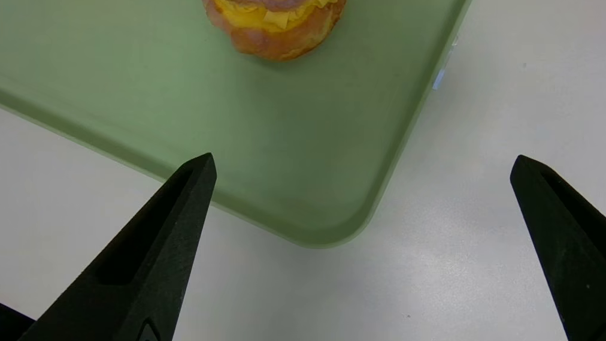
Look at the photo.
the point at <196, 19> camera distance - 23 centimeters
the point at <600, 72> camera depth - 19 centimeters
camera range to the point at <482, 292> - 22 centimeters
